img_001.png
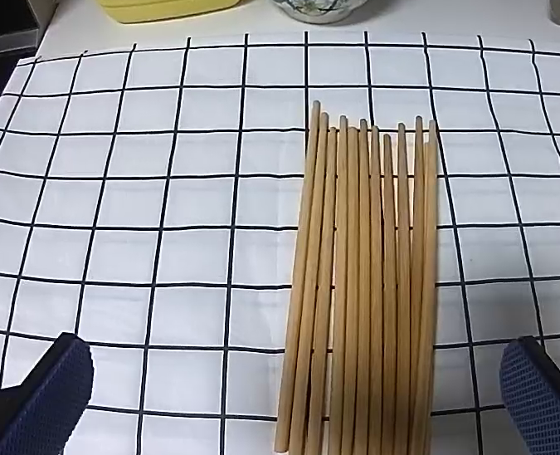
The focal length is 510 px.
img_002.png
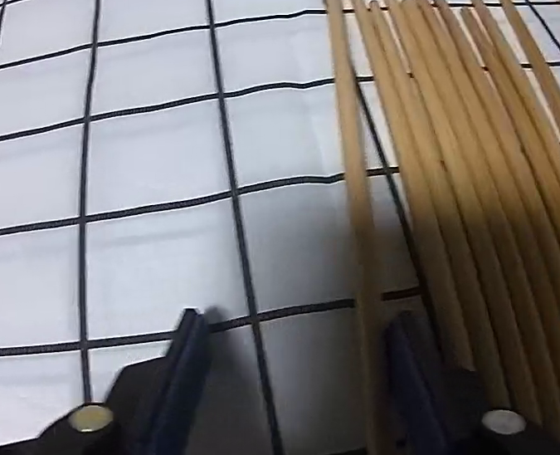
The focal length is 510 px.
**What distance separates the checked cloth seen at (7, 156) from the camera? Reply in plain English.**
From the lens, the checked cloth seen at (7, 156) is about 0.158 metres away.

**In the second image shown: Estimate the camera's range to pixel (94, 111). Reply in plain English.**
Measured from the camera, pixel (94, 111) is 0.166 metres away.

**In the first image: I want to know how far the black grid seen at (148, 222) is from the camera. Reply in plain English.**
Judging by eye, the black grid seen at (148, 222) is 0.325 metres from the camera.

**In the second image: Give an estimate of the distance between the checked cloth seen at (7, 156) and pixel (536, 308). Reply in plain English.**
The segment joining the checked cloth seen at (7, 156) and pixel (536, 308) has a length of 0.175 metres.

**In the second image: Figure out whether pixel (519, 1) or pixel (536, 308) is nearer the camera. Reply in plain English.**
Checking pixel (536, 308) against pixel (519, 1), the one with less depth is pixel (536, 308).

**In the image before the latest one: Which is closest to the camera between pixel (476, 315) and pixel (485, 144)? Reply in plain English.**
Of pixel (476, 315) and pixel (485, 144), the camera is closer to pixel (476, 315).

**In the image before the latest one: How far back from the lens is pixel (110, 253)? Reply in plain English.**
The distance between the lens and pixel (110, 253) is 0.315 metres.

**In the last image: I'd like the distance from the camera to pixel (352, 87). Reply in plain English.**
Seen from the camera, pixel (352, 87) lies at a depth of 0.167 metres.

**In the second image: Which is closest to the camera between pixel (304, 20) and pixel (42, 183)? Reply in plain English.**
Of pixel (304, 20) and pixel (42, 183), the camera is closer to pixel (42, 183).

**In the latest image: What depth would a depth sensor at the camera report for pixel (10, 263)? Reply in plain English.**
The distance from the camera to pixel (10, 263) is 0.139 metres.

